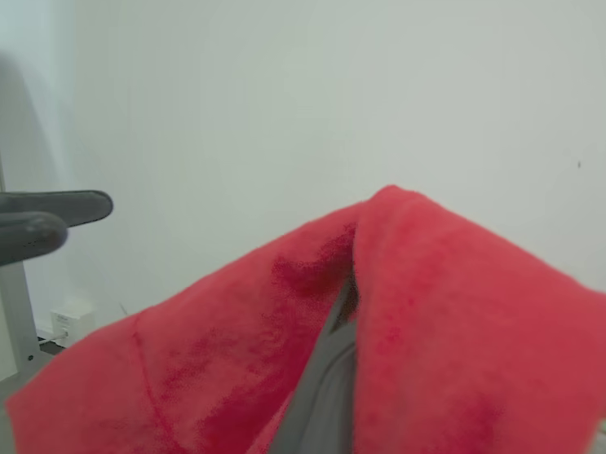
Does pixel <547, 58> lie beyond 1000 millimetres of the camera? No
Does pixel <120, 59> lie beyond 1400 millimetres of the camera? No
Does pixel <555, 254> lie beyond 270 millimetres of the camera? Yes
Does pixel <245, 244> lie beyond 300 millimetres of the camera? Yes
